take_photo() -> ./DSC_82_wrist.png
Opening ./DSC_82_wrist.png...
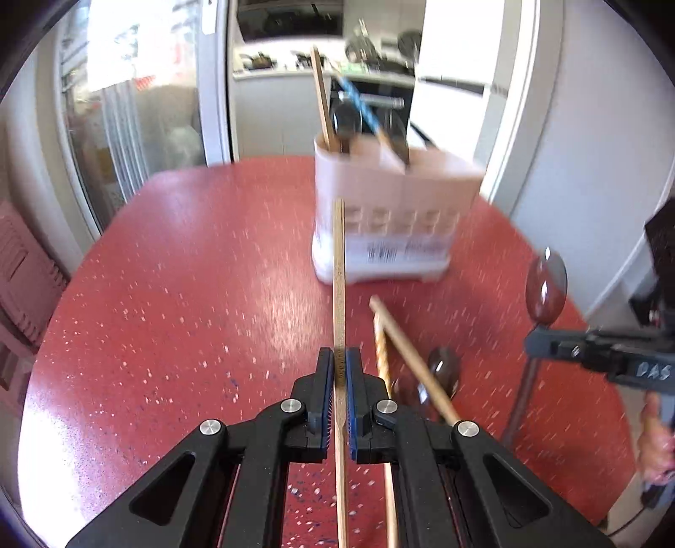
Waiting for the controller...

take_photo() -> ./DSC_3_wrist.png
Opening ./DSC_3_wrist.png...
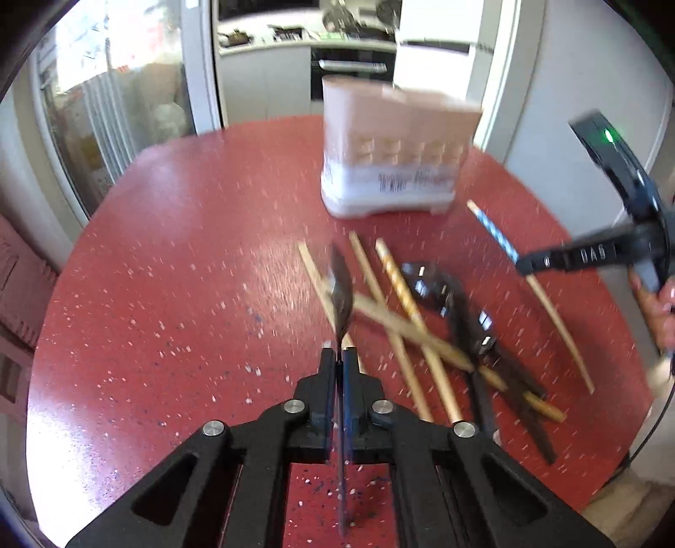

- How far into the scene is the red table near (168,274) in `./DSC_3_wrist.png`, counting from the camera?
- About 0.236 m.
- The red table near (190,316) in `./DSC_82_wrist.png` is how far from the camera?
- Close to 0.238 m.
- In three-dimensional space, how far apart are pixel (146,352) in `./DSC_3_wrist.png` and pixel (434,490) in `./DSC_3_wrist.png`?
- Roughly 0.244 m.
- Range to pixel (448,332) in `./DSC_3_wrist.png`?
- Close to 0.211 m.
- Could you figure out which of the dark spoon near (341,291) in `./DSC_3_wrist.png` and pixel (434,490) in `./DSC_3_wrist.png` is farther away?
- Looks like the dark spoon near (341,291) in `./DSC_3_wrist.png`.
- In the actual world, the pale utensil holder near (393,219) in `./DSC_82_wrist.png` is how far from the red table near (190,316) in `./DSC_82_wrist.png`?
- I get 0.223 m.
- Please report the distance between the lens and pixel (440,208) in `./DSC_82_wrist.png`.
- The depth is 0.221 m.
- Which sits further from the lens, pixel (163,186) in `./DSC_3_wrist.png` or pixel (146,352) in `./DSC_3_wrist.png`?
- Pixel (163,186) in `./DSC_3_wrist.png` is the more distant one.
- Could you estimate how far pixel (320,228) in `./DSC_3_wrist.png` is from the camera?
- 0.284 m or so.
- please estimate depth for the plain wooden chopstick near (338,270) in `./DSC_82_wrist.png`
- 0.140 m, roughly.
